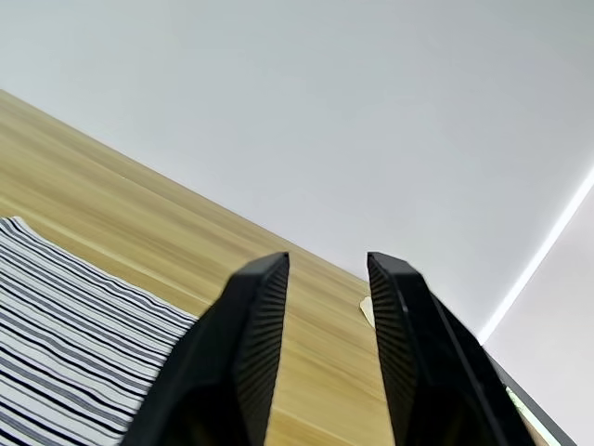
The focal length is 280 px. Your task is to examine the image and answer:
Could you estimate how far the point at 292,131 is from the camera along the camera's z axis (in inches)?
26.57

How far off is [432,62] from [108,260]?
752 mm

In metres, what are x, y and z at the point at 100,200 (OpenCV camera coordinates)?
(-0.317, -0.062, 0.451)

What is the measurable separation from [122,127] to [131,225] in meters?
0.366

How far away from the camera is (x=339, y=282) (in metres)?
0.714

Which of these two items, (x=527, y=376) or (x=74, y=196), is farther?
(x=527, y=376)

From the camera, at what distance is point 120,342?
0.252 m

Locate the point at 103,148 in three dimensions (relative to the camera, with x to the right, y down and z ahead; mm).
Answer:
(-450, -208, 649)

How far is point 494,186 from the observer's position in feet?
2.392

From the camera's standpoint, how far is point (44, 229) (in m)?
0.325

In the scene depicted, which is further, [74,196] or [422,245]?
[422,245]

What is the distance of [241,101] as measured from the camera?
65.4cm

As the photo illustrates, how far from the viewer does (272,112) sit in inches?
26.10

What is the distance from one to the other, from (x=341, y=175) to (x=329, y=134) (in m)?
0.102

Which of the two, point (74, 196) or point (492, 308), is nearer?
point (74, 196)

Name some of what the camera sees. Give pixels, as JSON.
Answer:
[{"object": "small pale scrap", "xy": [365, 309]}]

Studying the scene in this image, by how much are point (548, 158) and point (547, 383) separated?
0.557m

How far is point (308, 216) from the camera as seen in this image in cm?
73.0
